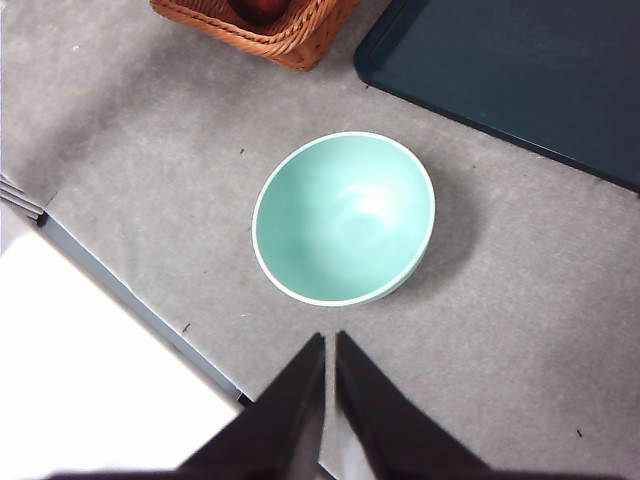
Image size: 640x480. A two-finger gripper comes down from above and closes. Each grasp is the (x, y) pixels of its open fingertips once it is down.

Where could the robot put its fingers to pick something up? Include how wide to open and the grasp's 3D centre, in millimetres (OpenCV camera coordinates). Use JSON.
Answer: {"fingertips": [[266, 286], [330, 241]], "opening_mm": 56, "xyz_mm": [-21, 18, 320]}

